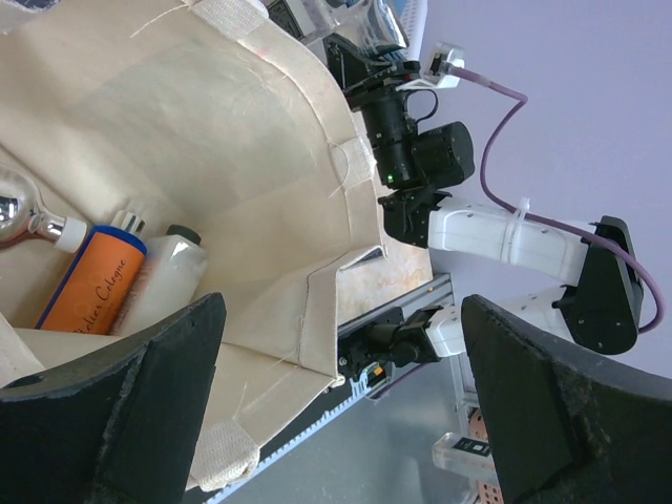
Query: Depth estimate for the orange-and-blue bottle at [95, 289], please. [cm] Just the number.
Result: 36.1
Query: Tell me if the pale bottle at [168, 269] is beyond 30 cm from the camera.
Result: Yes.
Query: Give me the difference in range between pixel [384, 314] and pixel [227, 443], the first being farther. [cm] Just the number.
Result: 52.9
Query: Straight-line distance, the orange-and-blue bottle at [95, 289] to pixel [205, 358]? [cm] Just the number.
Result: 29.0
